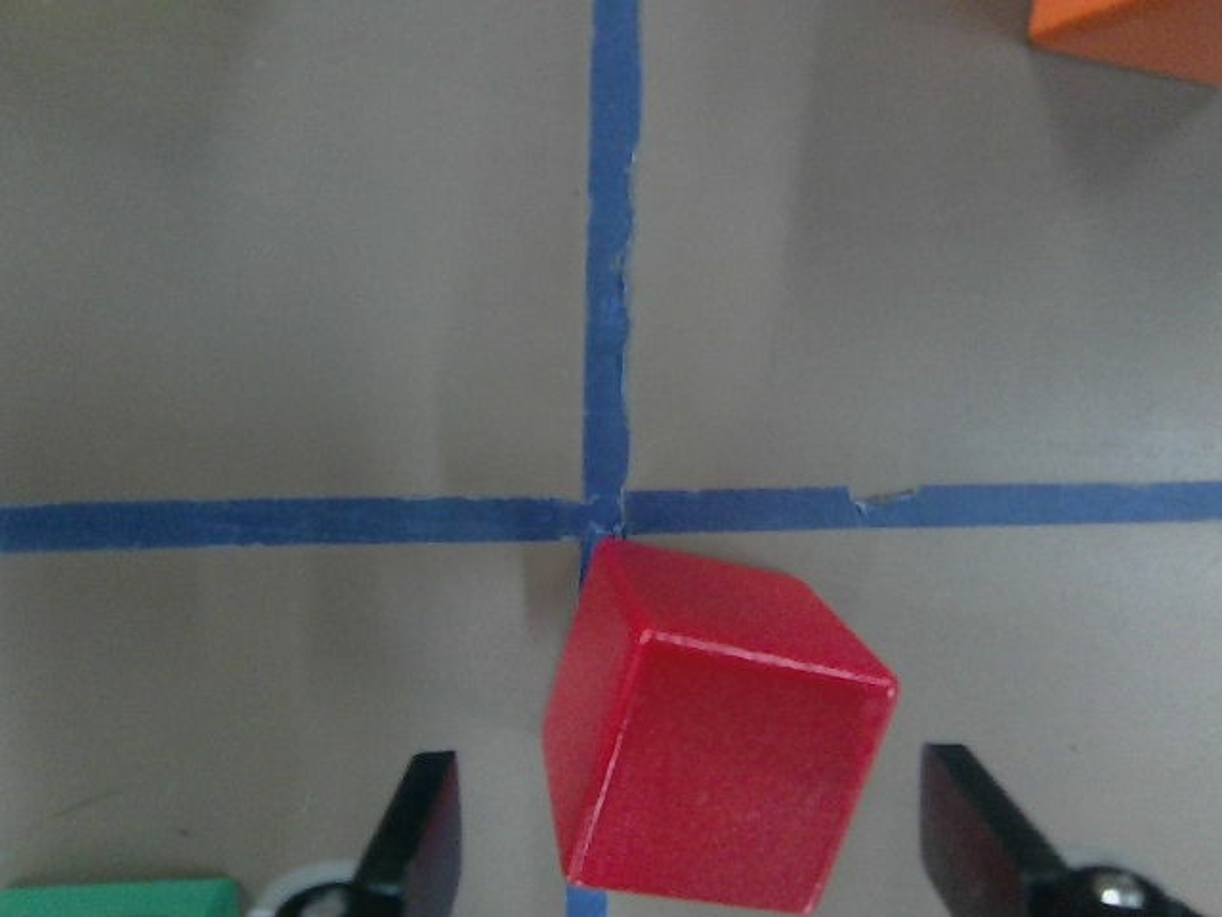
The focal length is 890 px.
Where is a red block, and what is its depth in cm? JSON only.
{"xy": [718, 715], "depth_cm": 14.7}
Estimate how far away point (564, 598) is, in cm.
19.1
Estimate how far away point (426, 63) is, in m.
0.162
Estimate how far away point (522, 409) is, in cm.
18.0
